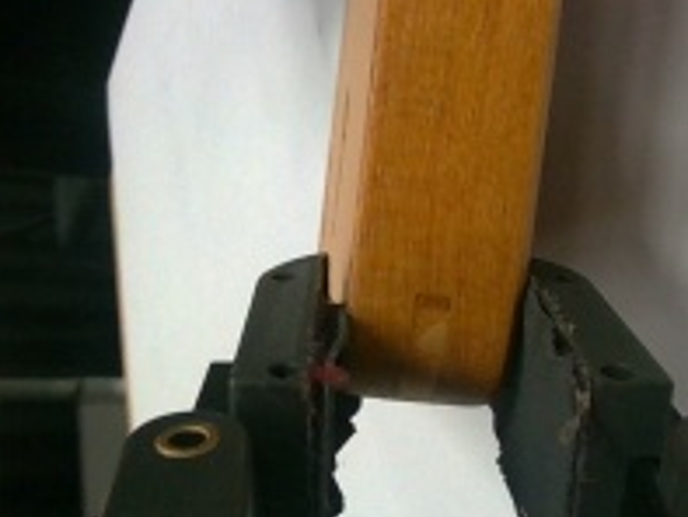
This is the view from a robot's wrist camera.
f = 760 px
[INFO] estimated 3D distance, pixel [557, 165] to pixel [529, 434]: 80 mm
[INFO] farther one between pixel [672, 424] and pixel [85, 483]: Pixel [85, 483]
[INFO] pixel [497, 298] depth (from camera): 97 mm
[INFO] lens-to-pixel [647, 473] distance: 74 mm
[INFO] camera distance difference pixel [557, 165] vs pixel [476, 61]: 62 mm
